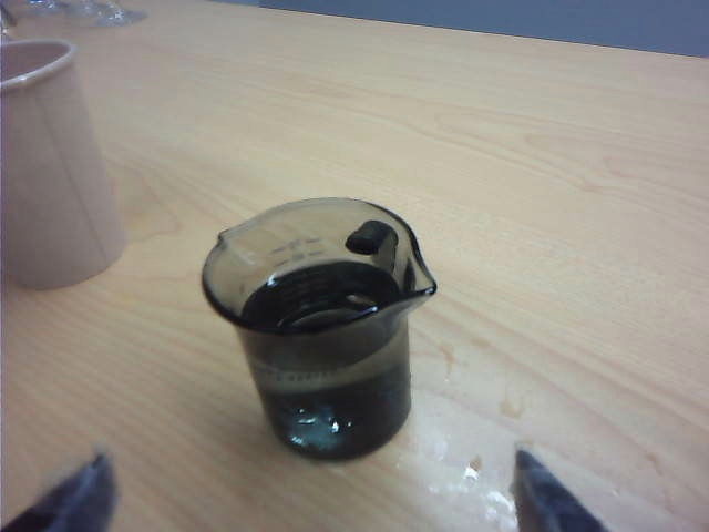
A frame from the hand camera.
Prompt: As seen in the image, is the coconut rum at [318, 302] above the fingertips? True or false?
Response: true

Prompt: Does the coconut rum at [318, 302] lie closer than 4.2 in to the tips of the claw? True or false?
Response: true

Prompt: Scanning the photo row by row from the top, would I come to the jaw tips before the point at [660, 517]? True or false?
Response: true

